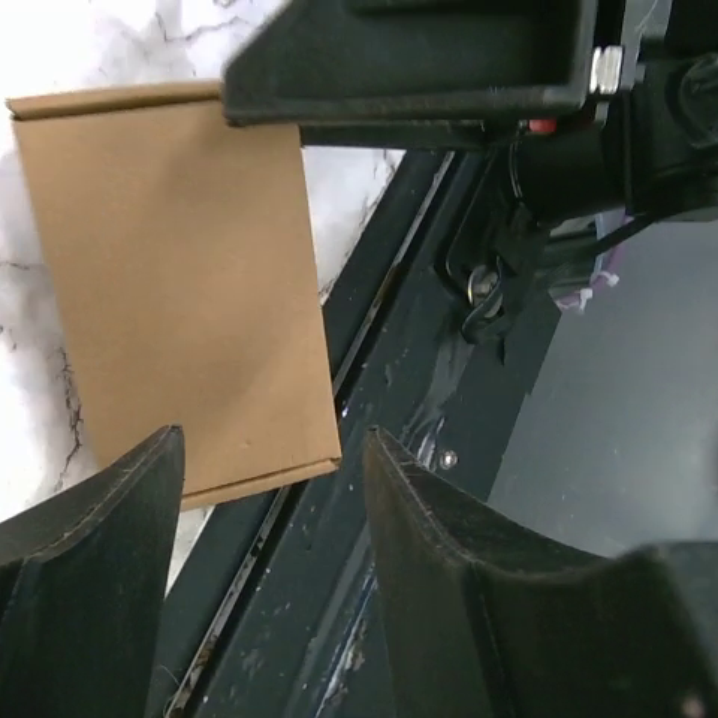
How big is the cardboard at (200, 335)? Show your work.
Physical span ≈ 13.2 cm
Endpoints: (146, 87), (237, 498)
Span in the image = √((237 − 146)² + (498 − 87)²) = 421 px
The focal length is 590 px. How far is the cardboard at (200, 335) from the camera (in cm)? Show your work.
Depth = focal length × physical span / span in the image = 590 × 13.2 / 421 = 18.5 cm
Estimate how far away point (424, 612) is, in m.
0.073
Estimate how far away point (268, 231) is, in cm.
18.2
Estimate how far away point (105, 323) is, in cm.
17.8
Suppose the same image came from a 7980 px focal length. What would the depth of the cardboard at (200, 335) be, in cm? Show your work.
Depth = focal length × physical span / span in the image = 7980 × 13.2 / 421 = 250.2 cm
